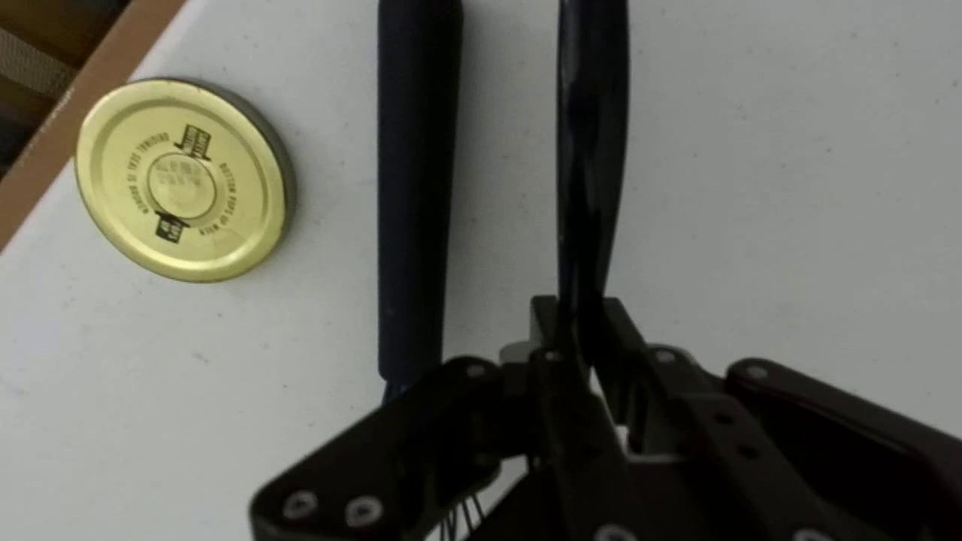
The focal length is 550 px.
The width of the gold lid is 7 centimetres.
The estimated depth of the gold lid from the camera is 17 centimetres.
